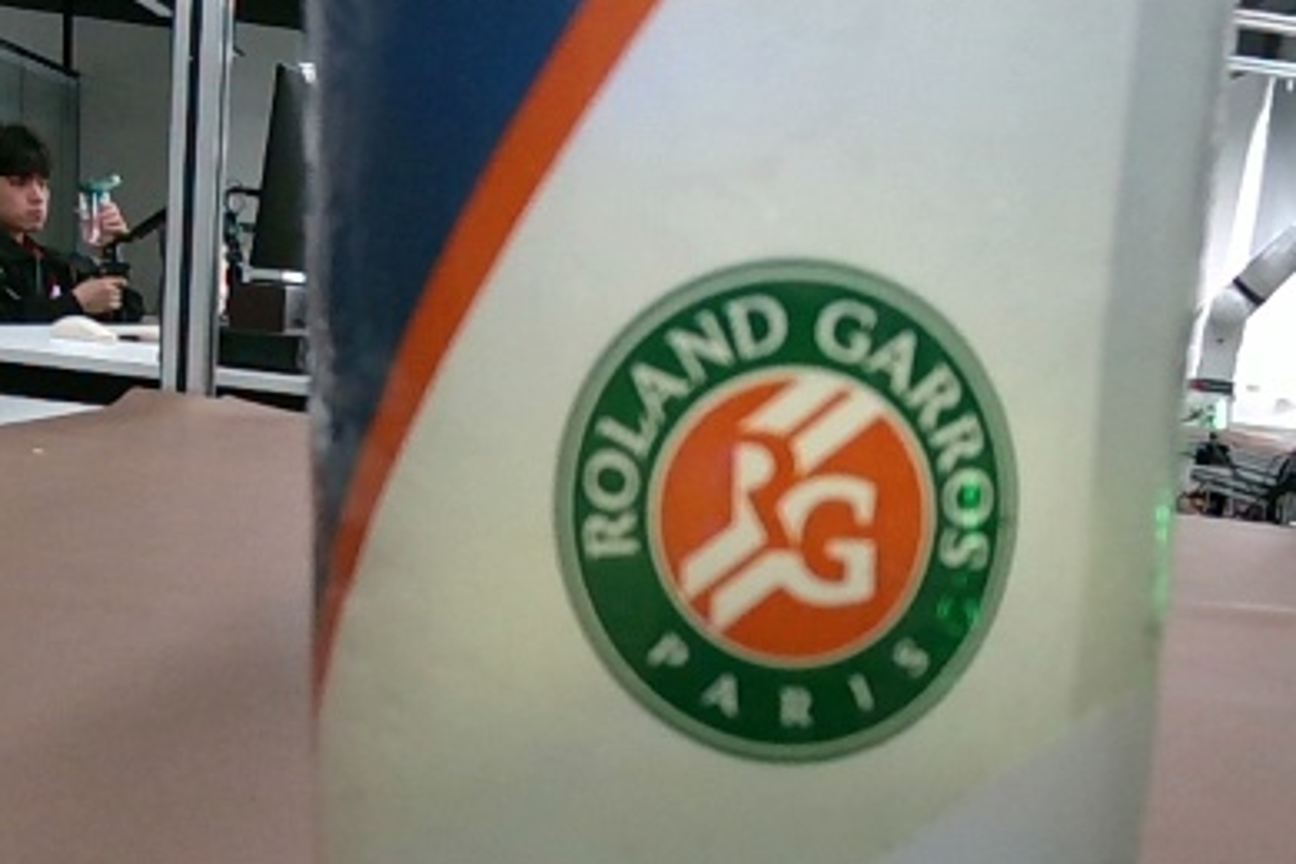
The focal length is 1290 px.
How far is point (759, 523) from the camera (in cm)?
8.0
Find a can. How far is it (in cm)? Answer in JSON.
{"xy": [765, 137], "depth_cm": 7.6}
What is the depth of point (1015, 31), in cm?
7.8
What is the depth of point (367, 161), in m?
0.084
